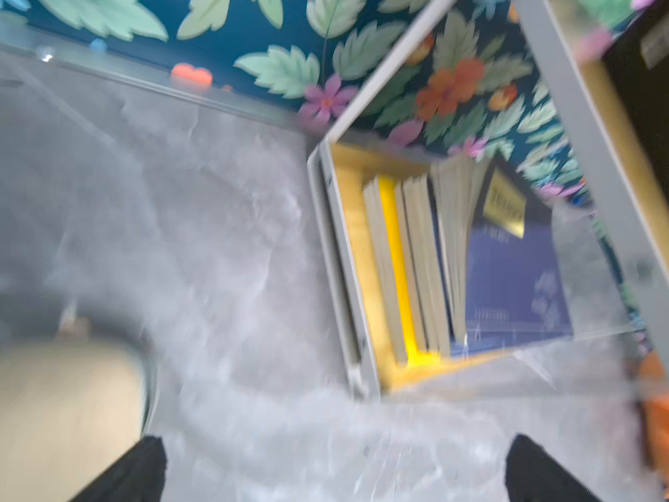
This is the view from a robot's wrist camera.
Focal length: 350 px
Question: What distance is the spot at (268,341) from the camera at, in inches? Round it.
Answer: 10 in

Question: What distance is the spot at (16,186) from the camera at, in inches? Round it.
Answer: 8 in

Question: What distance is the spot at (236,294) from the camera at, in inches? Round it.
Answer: 10 in

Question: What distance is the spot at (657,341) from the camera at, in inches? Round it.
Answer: 5 in

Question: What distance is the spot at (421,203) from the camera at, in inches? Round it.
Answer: 11 in

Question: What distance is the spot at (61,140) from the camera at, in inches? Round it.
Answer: 9 in

